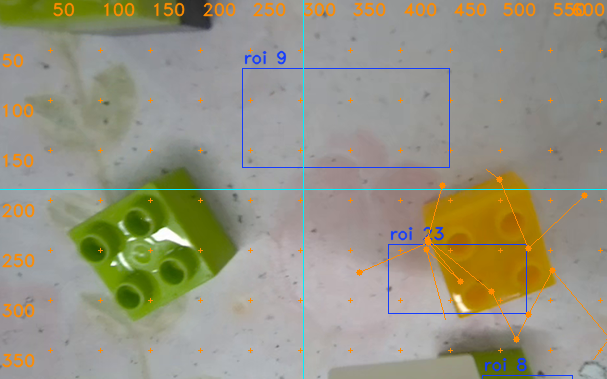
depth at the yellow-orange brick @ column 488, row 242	12 centimeters
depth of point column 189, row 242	14 centimeters
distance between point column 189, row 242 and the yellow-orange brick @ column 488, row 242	9 centimeters
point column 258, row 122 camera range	15 centimeters
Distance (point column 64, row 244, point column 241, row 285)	6 centimeters
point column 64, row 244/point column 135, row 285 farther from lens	Point column 64, row 244
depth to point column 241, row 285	16 centimeters
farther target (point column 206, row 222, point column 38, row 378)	Point column 38, row 378
